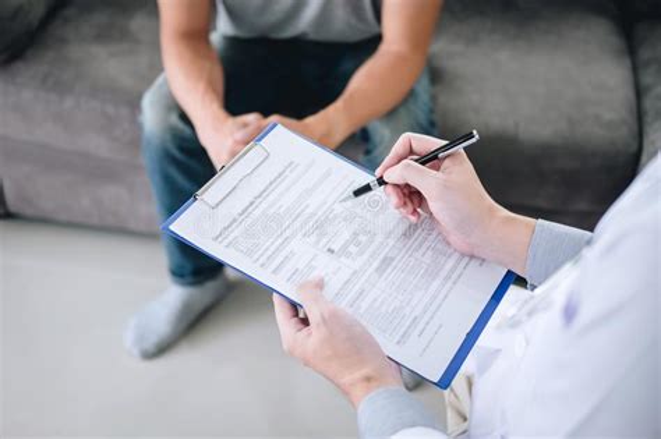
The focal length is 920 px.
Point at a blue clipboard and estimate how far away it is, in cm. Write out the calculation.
Location: (470, 332)
Edge pixels: (191, 198), (481, 332)
Size in pixels = sqrt((481 - 191)**2 + (332 - 198)**2) = 319 px
True size ~ 28.1 cm
Depth = focal length * true size / size in pixels = 920 * 28.1 / 319 = 81.0 cm
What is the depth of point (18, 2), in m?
1.231
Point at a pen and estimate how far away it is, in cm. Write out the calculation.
Location: (421, 160)
Edge pixels: (343, 199), (477, 134)
Size in pixels = sqrt((477 - 343)**2 + (199 - 134)**2) = 149 px
True size ~ 13.9 cm
Depth = focal length * true size / size in pixels = 920 * 13.9 / 149 = 85.8 cm
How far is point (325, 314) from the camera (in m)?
0.798
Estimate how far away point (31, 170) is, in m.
1.320
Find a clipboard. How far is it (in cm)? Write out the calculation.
Location: (258, 160)
Edge pixels: (214, 177), (479, 336)
Size in pixels = sqrt((479 - 214)**2 + (336 - 177)**2) = 309 px
True size ~ 30.0 cm
Depth = focal length * true size / size in pixels = 920 * 30.0 / 309 = 89.3 cm
